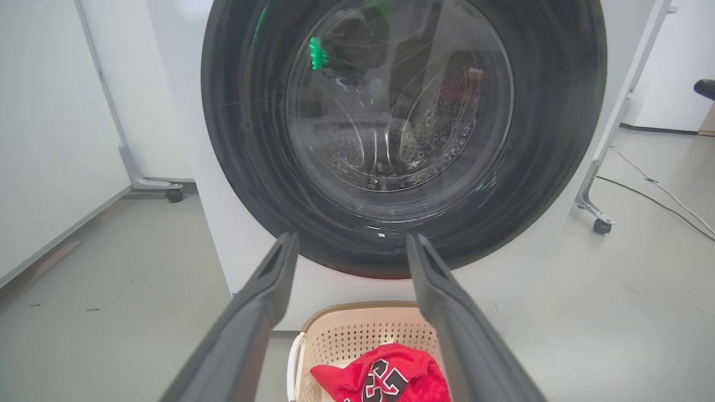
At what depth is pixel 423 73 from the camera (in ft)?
1.178

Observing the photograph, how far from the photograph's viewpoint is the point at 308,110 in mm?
381

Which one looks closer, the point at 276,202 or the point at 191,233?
the point at 276,202

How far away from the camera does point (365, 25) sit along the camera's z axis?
0.328 m

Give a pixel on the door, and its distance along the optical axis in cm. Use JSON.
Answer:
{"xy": [240, 140], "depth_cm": 34.7}

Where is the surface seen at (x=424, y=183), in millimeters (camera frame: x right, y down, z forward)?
(105, -50, 435)

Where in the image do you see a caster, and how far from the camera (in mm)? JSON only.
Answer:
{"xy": [600, 226], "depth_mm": 993}

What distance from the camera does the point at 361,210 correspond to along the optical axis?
43.8cm

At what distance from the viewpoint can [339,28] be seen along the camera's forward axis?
329mm

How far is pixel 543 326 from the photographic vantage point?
638 mm

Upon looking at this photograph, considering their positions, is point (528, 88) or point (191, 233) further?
point (191, 233)

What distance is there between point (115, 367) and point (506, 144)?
798 millimetres

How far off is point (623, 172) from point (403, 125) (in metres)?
1.968

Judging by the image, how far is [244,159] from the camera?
361 millimetres

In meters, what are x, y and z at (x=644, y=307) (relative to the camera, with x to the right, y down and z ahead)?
(0.769, 0.245, 0.695)

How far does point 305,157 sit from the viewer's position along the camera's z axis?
40.8 centimetres

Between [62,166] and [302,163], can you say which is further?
[62,166]

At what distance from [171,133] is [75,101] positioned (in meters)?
0.269

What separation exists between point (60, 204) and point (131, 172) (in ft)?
1.014

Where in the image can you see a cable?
(671,194)
